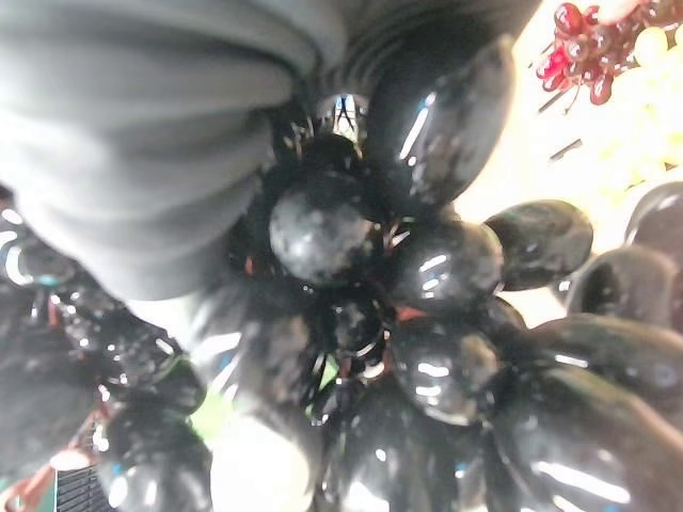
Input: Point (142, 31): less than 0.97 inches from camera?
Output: No.
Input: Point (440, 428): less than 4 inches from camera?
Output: Yes.
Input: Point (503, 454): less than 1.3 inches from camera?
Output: No.
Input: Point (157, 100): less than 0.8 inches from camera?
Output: No.
